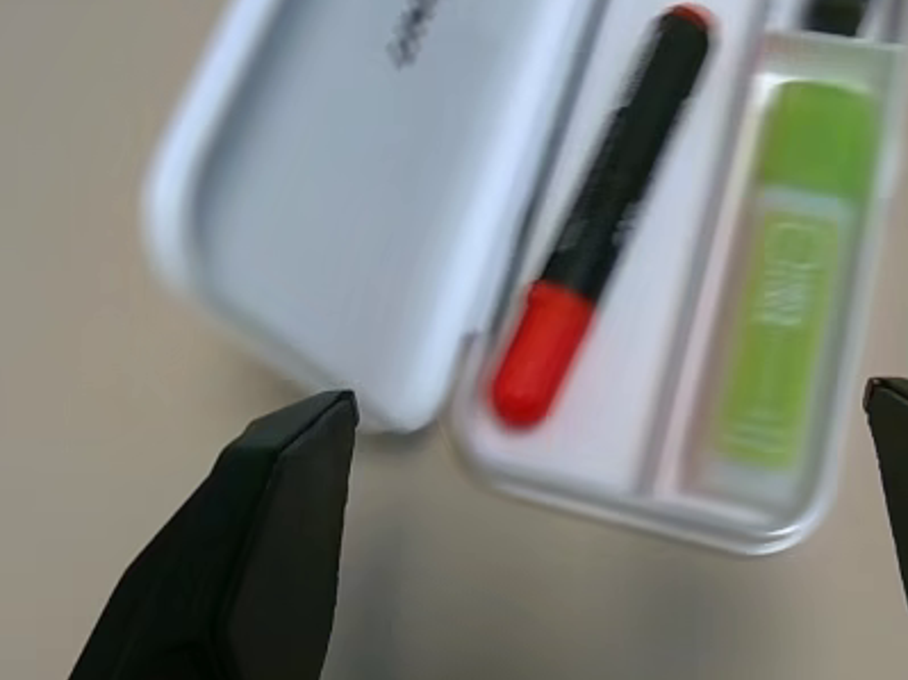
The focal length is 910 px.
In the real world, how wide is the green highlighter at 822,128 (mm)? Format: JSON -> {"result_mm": 24}
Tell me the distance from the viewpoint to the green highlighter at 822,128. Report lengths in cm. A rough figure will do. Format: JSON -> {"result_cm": 23}
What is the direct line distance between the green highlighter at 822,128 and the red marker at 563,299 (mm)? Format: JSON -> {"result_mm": 85}
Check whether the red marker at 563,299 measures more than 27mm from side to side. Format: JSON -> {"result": false}
